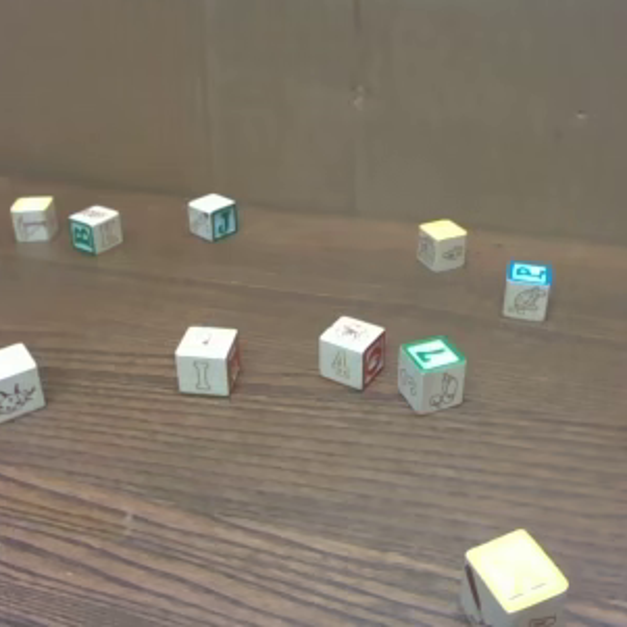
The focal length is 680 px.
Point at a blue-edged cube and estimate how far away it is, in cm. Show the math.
Pixel: (525, 273)
Edge pixels: (524, 319), (530, 263)
Apparent span = √((530 − 524)² + (319 − 263)²) = 56 px
True span ≈ 4.0 cm
Distance = focal length × true span ÷ apparent span = 680 × 4.0 ÷ 56 = 48.6 cm
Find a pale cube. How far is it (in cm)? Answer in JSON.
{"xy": [3, 369], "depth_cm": 37.5}
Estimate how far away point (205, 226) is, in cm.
59.7
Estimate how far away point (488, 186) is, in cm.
61.4
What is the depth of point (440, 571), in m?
0.296
